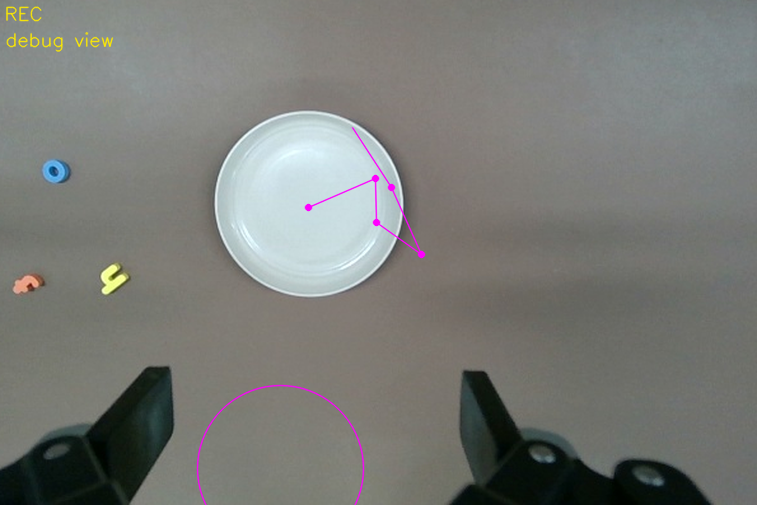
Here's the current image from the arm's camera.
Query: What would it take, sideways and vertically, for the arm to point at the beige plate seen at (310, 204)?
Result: Move 0.033 m to the left and 0.013 m up.
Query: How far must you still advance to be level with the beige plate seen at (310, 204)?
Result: 0.379 m along the approach axis.
